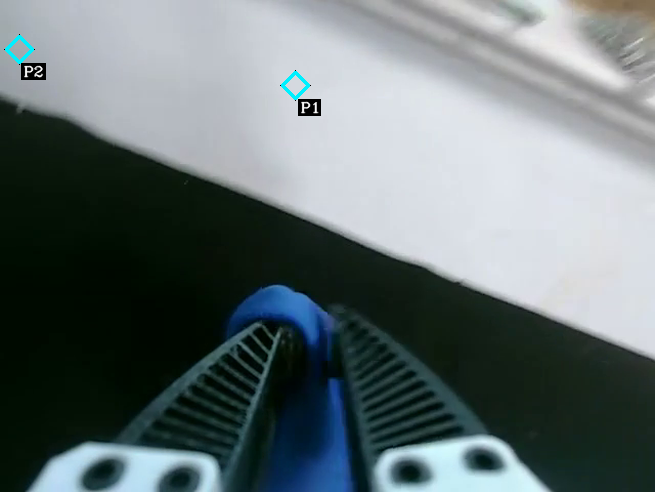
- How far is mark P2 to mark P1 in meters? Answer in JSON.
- {"answer_m": 0.276}
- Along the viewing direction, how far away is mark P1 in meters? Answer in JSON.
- {"answer_m": 0.472}
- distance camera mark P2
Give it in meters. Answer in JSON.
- {"answer_m": 0.461}
